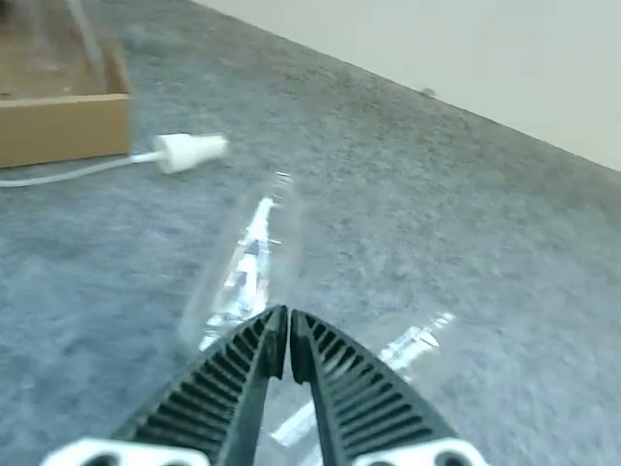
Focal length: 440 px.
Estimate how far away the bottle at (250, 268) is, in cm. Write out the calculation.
Real size ≈ 4.3 cm
Endpoints: (219, 254), (290, 288)
Size in pixels = √((290 − 219)² + (288 − 254)²) = 79 px
Distance from the camera = focal length × real size ÷ size in pixels = 440 × 4.3 ÷ 79 = 23.9 cm
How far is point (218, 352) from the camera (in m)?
0.102
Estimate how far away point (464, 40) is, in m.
0.372
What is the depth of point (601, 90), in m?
0.366
